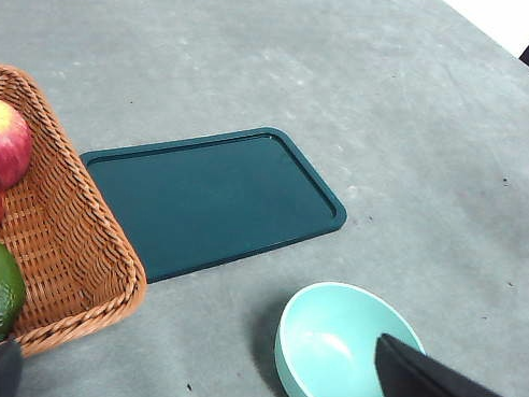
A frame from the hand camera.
Q1. If the camera panned right, would the wicker basket at (83,274)'s distance from the centre of the view grow?
A1. Yes

Q2. In a top-bottom mirrored copy of this photo, which side shows the wicker basket at (83,274), right or left?
A2. Left

